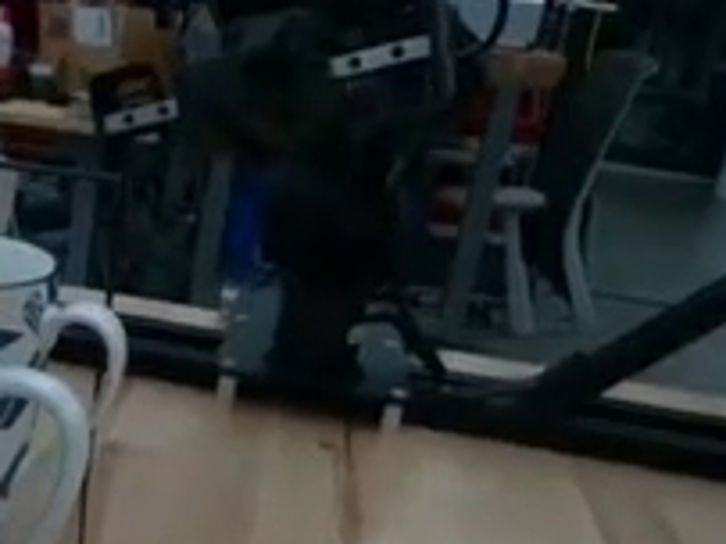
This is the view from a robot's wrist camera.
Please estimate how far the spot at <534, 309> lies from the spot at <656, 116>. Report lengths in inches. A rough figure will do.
~95 inches.
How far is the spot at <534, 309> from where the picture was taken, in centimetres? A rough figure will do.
~315 centimetres.
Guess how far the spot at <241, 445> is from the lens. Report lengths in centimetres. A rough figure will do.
~70 centimetres.
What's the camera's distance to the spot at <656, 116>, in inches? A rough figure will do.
~210 inches.
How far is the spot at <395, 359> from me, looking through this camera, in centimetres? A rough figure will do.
~81 centimetres.
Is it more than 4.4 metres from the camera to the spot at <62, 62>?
No.
